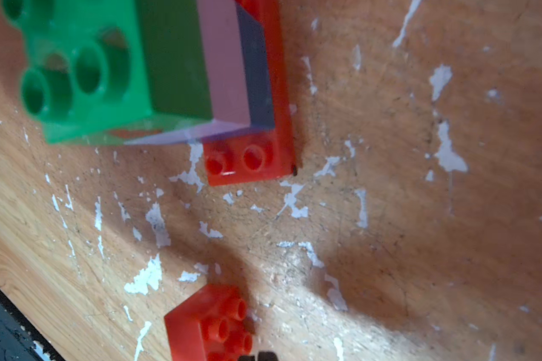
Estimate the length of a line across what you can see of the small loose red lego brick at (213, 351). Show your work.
Real span ≈ 3.7 cm
Opposite edges: (172, 360), (252, 344)
Span in pixels = √((252 − 172)² + (360 − 344)²) = 82 px
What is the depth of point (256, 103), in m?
0.087
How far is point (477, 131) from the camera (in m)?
0.091
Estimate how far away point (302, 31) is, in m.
0.109
